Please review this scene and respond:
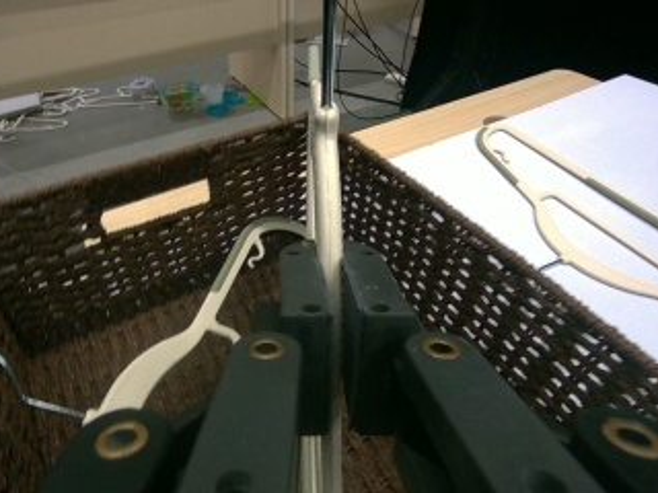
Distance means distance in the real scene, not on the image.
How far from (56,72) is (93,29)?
6.92 inches

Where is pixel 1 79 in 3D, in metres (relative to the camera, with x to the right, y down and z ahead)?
(-0.965, -0.495, 1.226)

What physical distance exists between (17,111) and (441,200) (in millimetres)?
2127

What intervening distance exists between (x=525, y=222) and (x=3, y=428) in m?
0.437

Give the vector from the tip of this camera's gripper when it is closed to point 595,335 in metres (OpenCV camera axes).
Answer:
(0.119, 0.032, 0.095)

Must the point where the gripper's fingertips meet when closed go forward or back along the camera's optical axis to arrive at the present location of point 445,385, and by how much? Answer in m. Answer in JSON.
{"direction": "back", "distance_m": 0.049}

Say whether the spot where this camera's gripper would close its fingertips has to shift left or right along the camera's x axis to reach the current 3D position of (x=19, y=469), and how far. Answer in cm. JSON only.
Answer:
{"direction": "left", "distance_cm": 15.2}

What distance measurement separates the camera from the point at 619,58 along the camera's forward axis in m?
1.149

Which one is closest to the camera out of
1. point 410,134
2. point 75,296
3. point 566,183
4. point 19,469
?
point 19,469

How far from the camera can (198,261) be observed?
13.51 inches

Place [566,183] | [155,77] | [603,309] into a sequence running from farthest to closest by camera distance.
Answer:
[155,77]
[566,183]
[603,309]

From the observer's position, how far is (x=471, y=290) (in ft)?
0.858

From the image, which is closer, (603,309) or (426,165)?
(603,309)

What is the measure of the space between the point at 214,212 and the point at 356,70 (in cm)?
208.9

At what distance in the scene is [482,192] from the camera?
47.9 centimetres

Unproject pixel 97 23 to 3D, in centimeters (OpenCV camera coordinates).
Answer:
(-70.3, -67.9, 129.2)

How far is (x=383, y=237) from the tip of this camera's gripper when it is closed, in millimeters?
205

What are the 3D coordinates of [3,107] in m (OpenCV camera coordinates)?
(-1.374, -0.587, 1.756)

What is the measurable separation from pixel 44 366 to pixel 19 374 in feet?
0.087

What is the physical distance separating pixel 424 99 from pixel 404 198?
1466 mm

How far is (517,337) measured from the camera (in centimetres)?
24.6

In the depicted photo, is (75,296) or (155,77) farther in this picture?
(155,77)

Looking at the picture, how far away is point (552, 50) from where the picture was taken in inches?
51.03

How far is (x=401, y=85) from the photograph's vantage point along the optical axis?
2113 mm

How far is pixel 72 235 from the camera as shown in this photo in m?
0.272

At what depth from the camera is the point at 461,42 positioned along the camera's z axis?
4.806 ft
